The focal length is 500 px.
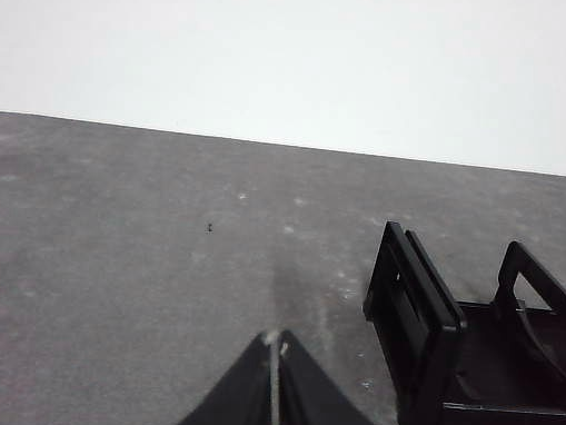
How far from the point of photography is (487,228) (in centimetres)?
56.8

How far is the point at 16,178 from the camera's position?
0.520m

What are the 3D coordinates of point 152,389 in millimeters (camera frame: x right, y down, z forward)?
(-75, 103, 290)

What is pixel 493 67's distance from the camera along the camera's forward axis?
2.312ft

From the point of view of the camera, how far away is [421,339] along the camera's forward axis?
28.2 cm

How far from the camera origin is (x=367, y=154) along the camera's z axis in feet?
2.477

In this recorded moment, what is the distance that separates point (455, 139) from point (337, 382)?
52.9cm

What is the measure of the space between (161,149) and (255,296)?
1.103 feet

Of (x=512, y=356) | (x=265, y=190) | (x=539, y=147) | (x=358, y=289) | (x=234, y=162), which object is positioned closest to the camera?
(x=512, y=356)

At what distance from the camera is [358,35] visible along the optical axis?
683 millimetres

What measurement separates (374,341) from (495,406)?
0.305ft

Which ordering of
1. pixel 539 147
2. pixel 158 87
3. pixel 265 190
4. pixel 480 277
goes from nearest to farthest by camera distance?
pixel 480 277
pixel 265 190
pixel 158 87
pixel 539 147

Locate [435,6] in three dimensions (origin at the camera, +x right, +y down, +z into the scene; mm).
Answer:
(197, -268, 670)

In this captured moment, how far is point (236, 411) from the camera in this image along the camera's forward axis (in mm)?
84

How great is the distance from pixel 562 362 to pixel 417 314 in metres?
0.112

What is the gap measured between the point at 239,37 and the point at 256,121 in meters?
0.116

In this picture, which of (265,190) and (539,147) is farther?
(539,147)

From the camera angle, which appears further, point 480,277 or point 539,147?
point 539,147

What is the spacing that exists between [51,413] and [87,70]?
1.785 feet

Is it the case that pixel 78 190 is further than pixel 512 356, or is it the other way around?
pixel 78 190

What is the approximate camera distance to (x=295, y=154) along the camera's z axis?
0.714 m

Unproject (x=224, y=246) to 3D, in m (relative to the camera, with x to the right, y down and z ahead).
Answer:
(-0.053, 0.031, 0.451)

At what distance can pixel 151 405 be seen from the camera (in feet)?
0.917
